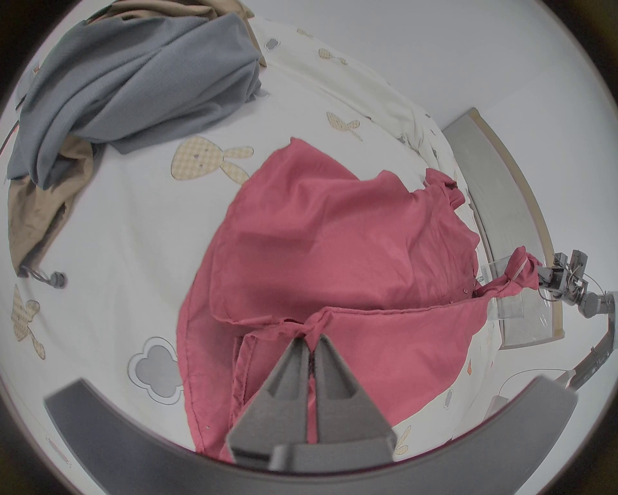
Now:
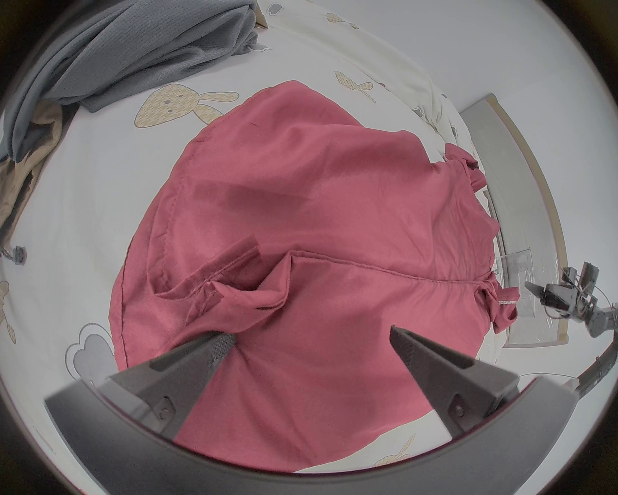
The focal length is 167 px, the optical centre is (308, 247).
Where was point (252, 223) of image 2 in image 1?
[281, 262]
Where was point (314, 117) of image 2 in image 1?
[316, 174]
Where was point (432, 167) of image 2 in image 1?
[411, 196]
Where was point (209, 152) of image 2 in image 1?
[246, 211]
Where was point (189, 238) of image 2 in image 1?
[240, 274]
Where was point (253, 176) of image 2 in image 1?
[278, 229]
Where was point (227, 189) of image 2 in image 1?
[262, 239]
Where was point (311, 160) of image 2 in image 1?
[316, 213]
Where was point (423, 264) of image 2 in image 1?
[402, 280]
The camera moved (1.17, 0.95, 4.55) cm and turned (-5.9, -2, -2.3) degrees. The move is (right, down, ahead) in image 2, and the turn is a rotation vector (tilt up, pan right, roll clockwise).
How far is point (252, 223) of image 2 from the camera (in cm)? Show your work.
In image 1: (281, 262)
Lens distortion: small
Without the rotation = (281, 262) rotated by (5.9, 2, 2.3) degrees = (287, 244)
Parallax in x = 287 - 252 = 35 px
Pixels from centre = 287 - 308 = -21 px
Depth = (focal length · move right - pixels from centre · move ahead) / parallax = (167 · 1.17 - (-21) · 4.55) / 35 = (195.39 - (-95.55)) / 35 = 290.94 / 35 = 8.3 cm
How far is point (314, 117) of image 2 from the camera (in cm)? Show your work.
In image 1: (316, 174)
Lens distortion: too large to triangulate
Depth ≈ 10.8 cm
